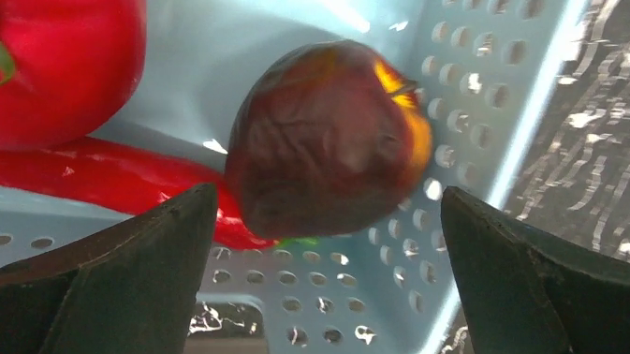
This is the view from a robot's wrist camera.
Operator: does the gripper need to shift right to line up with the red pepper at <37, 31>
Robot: no
